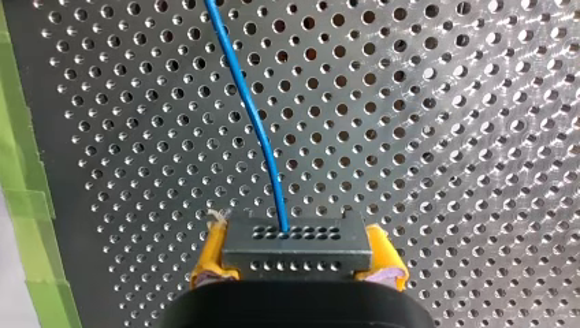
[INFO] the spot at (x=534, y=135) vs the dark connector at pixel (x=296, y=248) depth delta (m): 0.169
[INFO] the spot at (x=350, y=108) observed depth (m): 0.295
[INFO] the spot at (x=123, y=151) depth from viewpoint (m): 0.326
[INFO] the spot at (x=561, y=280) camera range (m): 0.327
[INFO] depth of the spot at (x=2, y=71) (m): 0.313
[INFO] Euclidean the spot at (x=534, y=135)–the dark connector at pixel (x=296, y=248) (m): 0.244
